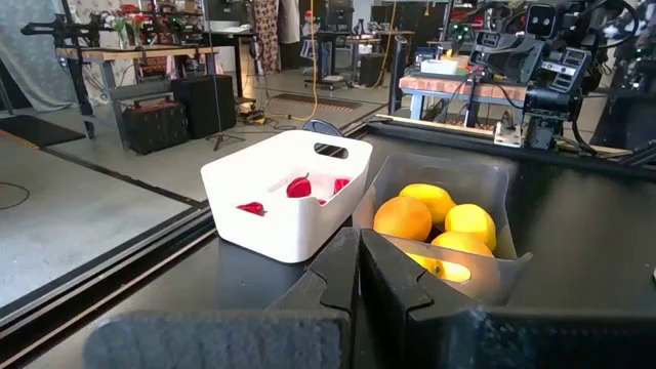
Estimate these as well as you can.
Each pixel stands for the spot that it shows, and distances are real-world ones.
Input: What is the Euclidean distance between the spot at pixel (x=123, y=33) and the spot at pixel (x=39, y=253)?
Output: approx 2.422 m
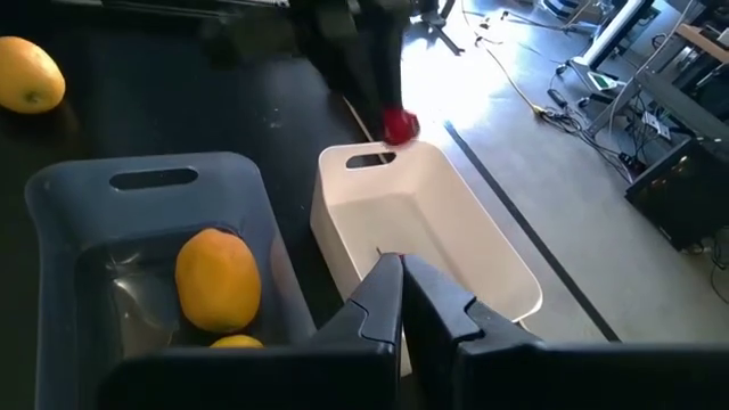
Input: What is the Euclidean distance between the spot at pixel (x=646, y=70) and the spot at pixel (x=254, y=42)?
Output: approx 3.024 m
